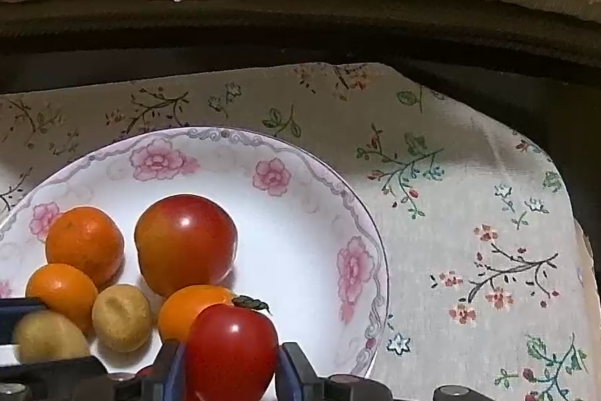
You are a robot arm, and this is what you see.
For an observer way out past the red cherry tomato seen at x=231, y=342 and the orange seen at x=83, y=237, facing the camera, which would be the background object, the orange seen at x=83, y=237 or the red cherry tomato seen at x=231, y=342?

the red cherry tomato

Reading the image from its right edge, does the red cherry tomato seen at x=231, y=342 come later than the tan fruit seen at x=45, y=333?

no

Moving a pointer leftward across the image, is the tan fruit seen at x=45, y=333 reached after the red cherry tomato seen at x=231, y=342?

yes

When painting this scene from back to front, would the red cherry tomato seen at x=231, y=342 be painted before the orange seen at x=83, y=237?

no

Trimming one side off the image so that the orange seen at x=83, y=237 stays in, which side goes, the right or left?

right

